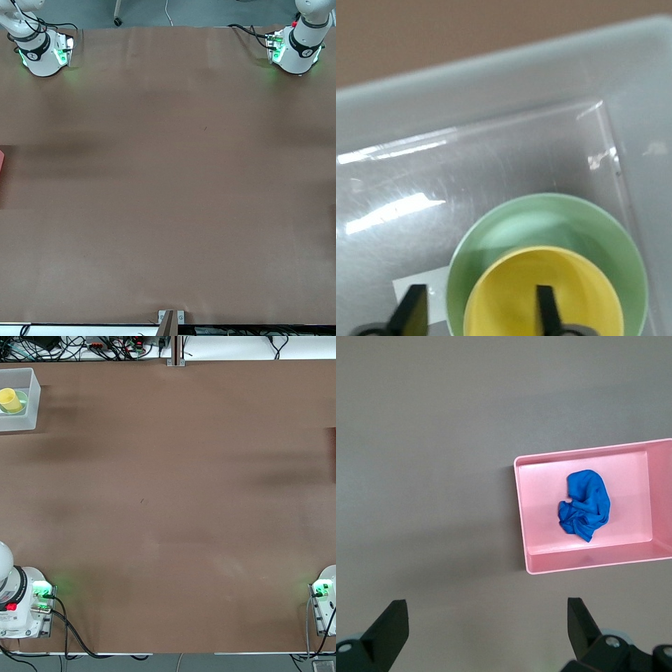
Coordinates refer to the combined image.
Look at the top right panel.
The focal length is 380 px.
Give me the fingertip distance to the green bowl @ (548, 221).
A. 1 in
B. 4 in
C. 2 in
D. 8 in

B. 4 in

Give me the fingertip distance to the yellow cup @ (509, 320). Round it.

3 in

